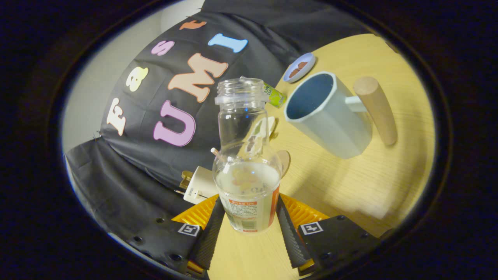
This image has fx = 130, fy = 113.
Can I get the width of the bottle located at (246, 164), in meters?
I'd estimate 0.050 m.

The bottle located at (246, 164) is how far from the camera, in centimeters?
It's roughly 9.4 cm from the lens.

